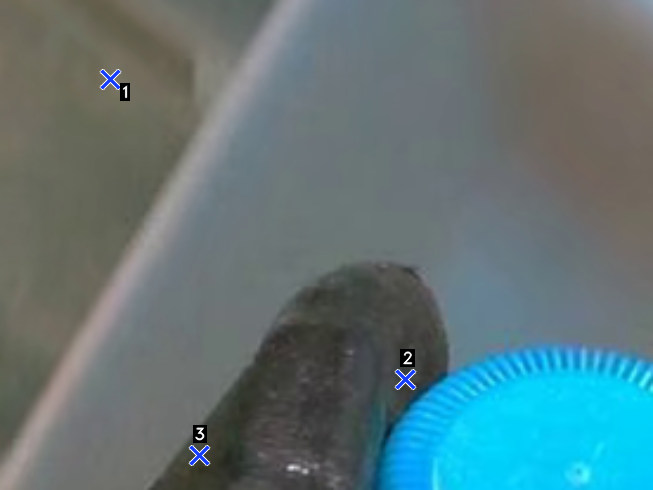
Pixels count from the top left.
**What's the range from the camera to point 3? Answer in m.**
0.068

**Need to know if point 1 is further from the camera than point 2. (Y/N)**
Y

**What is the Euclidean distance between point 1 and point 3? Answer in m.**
0.409

